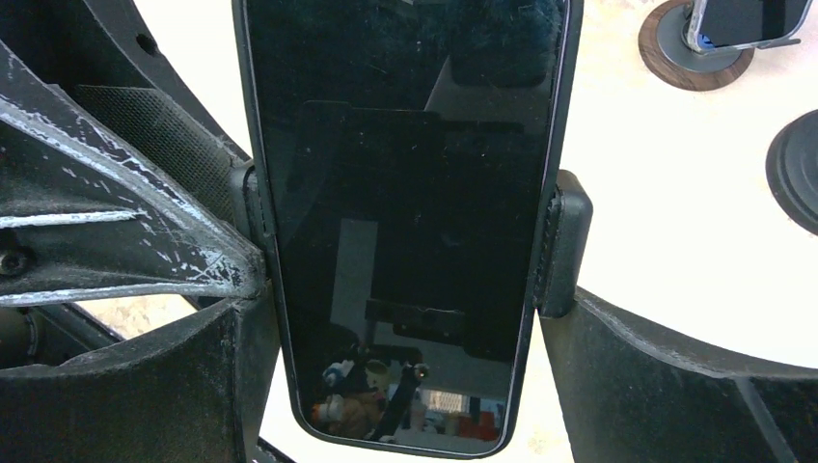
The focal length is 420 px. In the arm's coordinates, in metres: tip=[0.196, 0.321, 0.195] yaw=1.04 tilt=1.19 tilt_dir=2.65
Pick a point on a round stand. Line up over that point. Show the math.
Round stand: at (699, 72)
Going straight down, the gripper lands at: (412, 281)
Offset right in the picture: about 0.224 m
Offset up in the picture: about 0.207 m
Picture right, in the arm's axes = (cos(yaw), sin(yaw)) = (cos(1.04), sin(1.04)) = (0.506, 0.862)
Picture up, in the arm's axes = (-sin(yaw), cos(yaw)) = (-0.862, 0.506)
Move = offset right * picture right + offset up * picture up = 0.224 * (0.506, 0.862) + 0.207 * (-0.862, 0.506) = (-0.065, 0.298) m
Goal = tip + move = (0.196, 0.321) + (-0.065, 0.298) = (0.131, 0.619) m
Distance to move = sqrt((-0.065)^2 + 0.298^2) = 0.305 m
Lined up before moving (within 0.02 m)? 0.305 >= 0.02, so no
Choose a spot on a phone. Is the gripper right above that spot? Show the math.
Phone: at (734, 24)
Going straight down, the gripper lands at: (412, 281)
Offset right in the picture: about 0.218 m
Offset up in the picture: about 0.204 m
Picture right, in the arm's axes = (cos(yaw), sin(yaw)) = (cos(1.04), sin(1.04)) = (0.506, 0.862)
Picture up, in the arm's axes = (-sin(yaw), cos(yaw)) = (-0.862, 0.506)
Move = offset right * picture right + offset up * picture up = 0.218 * (0.506, 0.862) + 0.204 * (-0.862, 0.506) = (-0.066, 0.291) m
Goal = tip + move = (0.196, 0.321) + (-0.066, 0.291) = (0.130, 0.612) m
Distance to move = sqrt((-0.066)^2 + 0.291^2) = 0.298 m
Lined up (within 0.02 m)? 0.298 >= 0.02, so no
